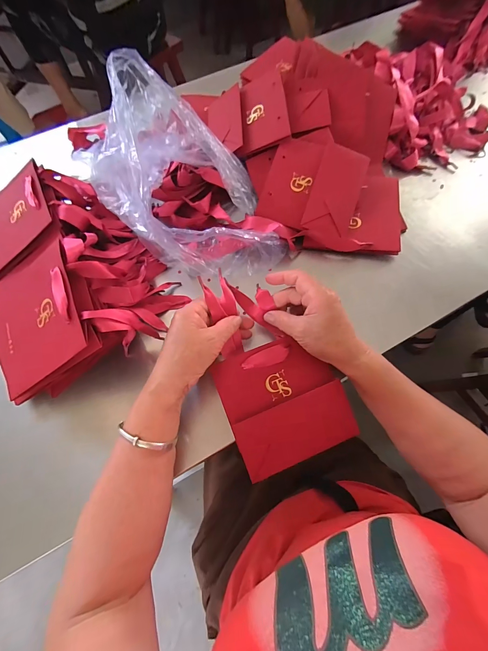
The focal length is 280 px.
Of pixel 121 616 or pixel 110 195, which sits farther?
pixel 110 195

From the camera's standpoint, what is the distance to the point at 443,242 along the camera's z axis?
1.409 ft

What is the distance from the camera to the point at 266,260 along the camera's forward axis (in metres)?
0.425

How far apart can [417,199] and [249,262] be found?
305 millimetres

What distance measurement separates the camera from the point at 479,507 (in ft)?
0.927

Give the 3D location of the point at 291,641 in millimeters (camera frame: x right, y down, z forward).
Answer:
(35, 232, 206)

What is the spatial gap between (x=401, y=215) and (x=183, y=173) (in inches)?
13.60

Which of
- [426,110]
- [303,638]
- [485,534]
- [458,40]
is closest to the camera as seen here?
[303,638]

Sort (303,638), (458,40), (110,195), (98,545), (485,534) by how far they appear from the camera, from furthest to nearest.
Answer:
(458,40), (110,195), (485,534), (98,545), (303,638)

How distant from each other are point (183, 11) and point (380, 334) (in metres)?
2.755

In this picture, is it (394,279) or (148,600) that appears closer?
(148,600)

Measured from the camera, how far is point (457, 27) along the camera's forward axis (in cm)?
58.1

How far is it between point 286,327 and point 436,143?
47.0 cm

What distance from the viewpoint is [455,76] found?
1.853 feet

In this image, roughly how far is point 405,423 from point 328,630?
0.194m

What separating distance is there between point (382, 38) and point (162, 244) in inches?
33.56

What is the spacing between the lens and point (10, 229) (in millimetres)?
399

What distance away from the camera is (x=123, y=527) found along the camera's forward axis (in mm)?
251

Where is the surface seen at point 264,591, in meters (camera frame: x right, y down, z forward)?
(0.018, 0.232, 0.245)

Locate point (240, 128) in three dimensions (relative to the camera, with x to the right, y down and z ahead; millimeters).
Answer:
(-6, -316, 451)

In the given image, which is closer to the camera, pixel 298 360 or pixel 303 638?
pixel 303 638

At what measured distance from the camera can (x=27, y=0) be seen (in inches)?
41.18

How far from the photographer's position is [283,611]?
8.79 inches
